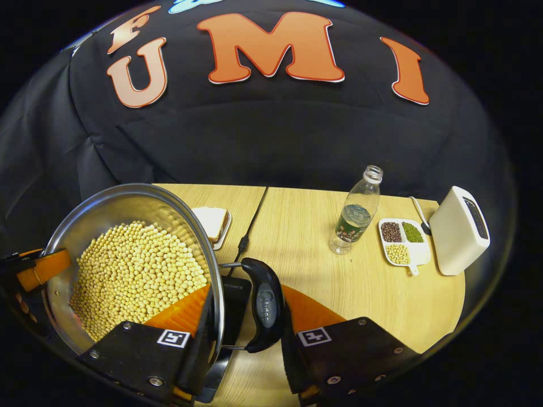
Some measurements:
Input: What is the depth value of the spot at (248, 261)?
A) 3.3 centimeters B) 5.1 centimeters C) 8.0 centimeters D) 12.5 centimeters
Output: D) 12.5 centimeters
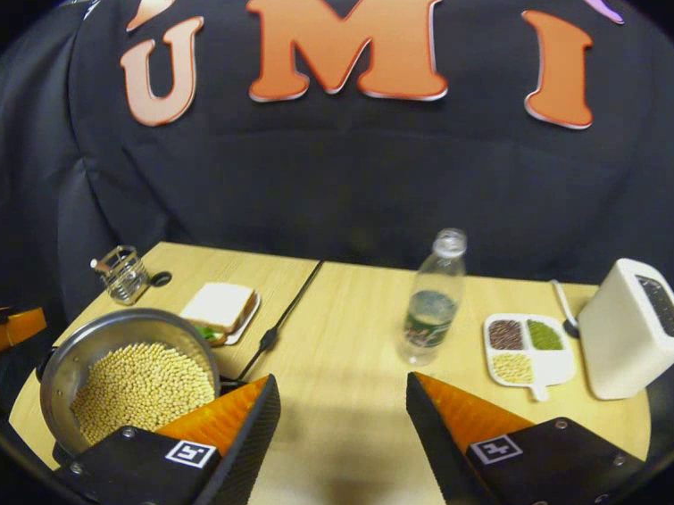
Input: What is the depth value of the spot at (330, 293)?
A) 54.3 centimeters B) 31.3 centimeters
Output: A) 54.3 centimeters
